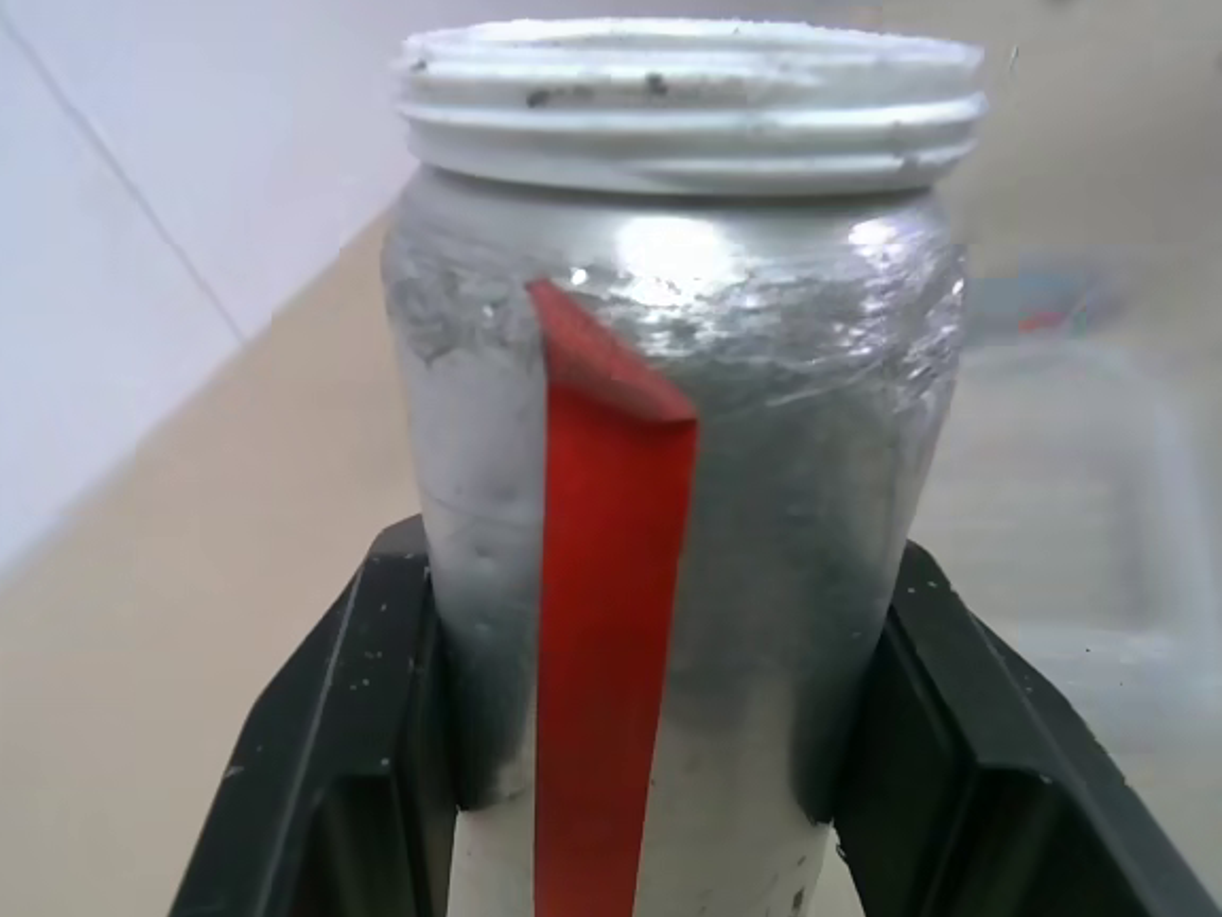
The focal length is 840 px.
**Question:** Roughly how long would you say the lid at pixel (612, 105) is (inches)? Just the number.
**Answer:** 1.6

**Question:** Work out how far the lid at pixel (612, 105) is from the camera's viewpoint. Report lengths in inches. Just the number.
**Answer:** 2.1

